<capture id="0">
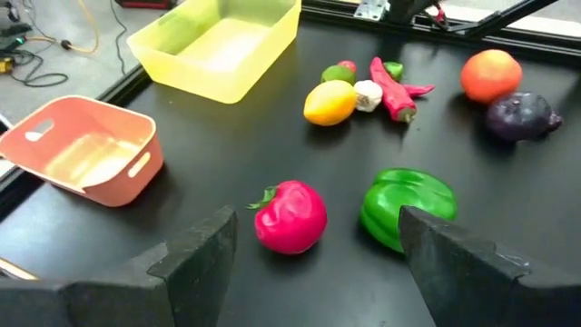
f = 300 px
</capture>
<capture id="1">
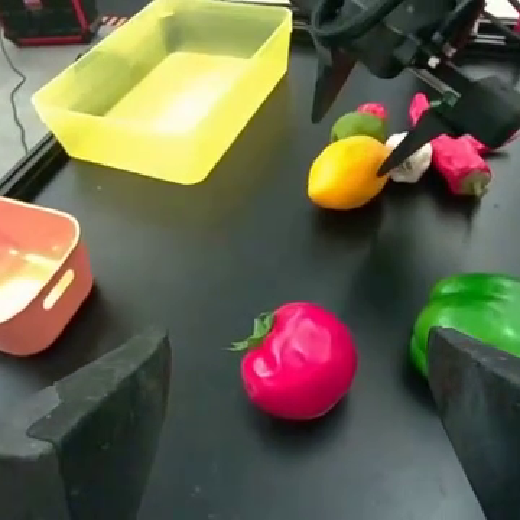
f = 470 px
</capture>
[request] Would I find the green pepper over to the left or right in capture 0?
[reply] Right
